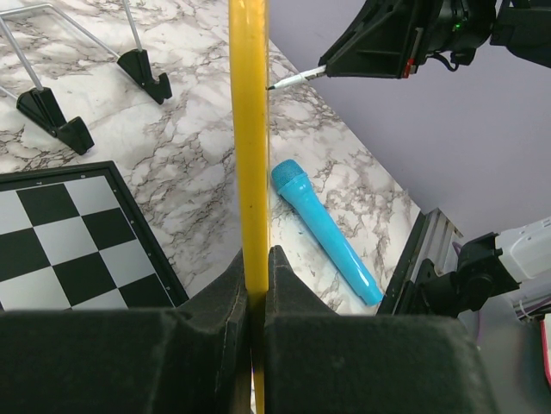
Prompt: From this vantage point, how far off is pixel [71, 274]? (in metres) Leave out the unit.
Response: 0.260

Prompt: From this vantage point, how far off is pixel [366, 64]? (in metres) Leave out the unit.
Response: 0.340

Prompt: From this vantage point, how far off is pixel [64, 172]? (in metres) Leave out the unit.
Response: 0.300

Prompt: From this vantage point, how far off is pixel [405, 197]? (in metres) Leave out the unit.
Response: 0.753

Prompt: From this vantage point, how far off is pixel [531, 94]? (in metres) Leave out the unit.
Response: 0.618

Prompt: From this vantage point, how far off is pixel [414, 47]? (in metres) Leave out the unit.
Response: 0.337

